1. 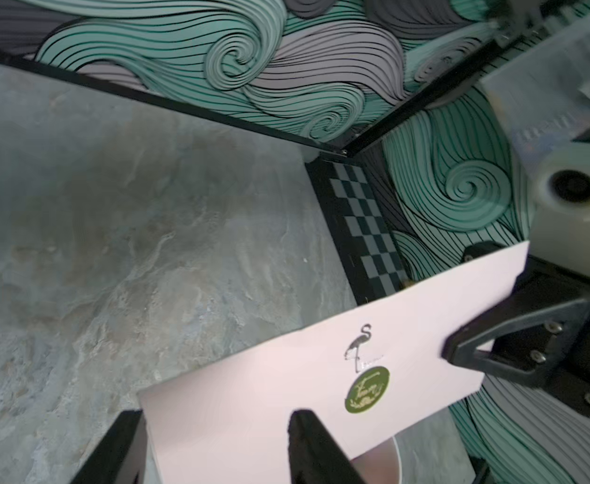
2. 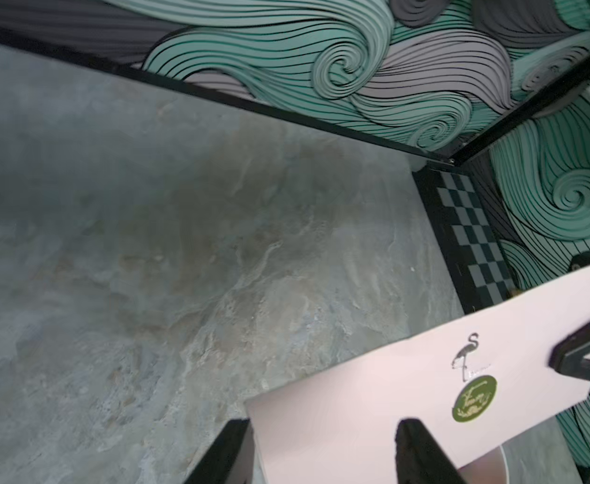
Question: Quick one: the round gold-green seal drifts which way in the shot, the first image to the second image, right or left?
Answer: Right

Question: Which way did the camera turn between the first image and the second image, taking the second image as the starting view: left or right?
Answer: Right

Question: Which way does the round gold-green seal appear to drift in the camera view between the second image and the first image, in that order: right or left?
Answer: Left

